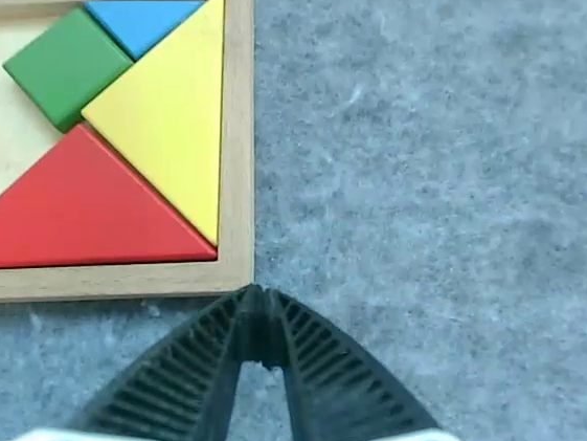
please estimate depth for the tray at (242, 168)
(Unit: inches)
It's about 5.9 in away.
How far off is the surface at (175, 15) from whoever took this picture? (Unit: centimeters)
The depth is 16.7 cm.
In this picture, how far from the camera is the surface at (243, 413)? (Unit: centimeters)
13.8 cm from the camera.
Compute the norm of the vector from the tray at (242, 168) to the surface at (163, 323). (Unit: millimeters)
54 mm or so.
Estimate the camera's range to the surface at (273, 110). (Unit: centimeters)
16.4 cm, roughly.
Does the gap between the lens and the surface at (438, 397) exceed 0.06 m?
Yes
